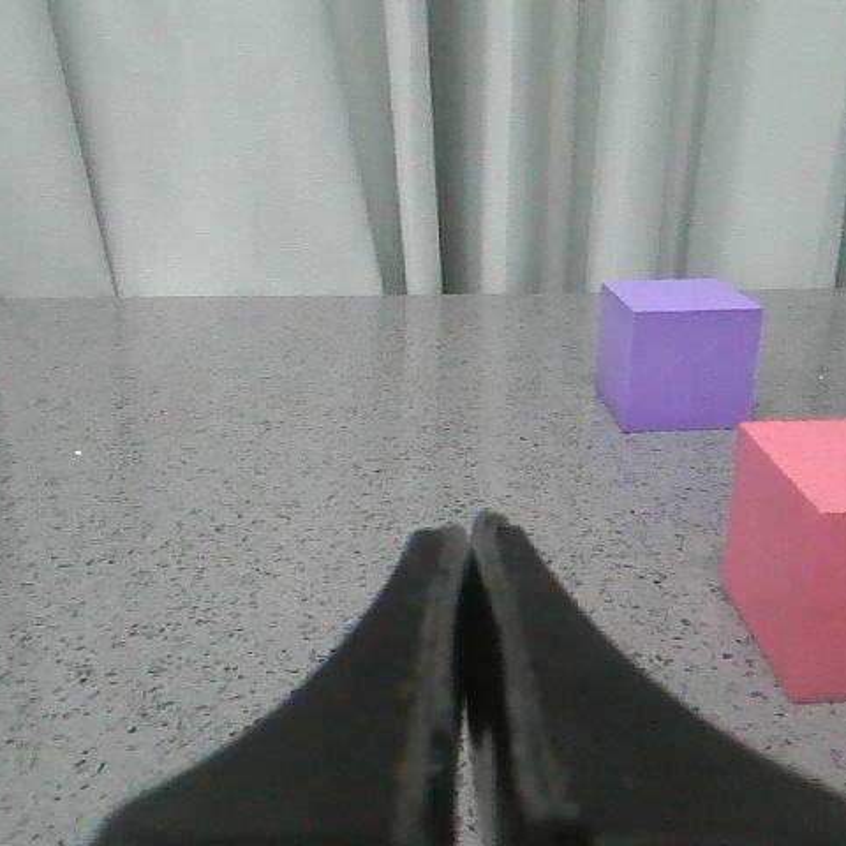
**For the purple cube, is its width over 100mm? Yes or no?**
No

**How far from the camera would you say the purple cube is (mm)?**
395mm

